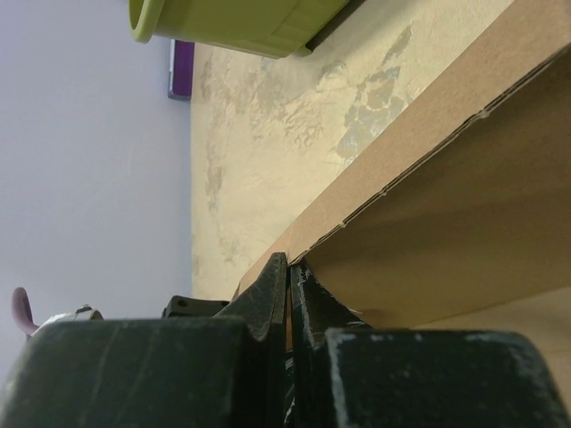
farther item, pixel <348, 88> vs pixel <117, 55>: pixel <117, 55>
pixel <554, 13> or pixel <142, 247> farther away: pixel <142, 247>
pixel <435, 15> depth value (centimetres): 23.9
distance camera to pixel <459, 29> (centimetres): 22.4
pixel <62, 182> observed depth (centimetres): 65.0
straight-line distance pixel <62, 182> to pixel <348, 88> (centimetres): 58.8
